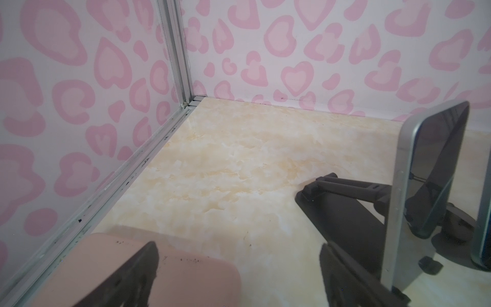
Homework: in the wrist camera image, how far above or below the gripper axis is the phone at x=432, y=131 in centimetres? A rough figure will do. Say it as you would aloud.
five centimetres up

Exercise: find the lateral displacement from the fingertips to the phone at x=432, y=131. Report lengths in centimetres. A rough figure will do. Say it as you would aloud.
twelve centimetres to the right

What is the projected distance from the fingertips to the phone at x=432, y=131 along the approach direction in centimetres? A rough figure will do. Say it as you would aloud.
four centimetres

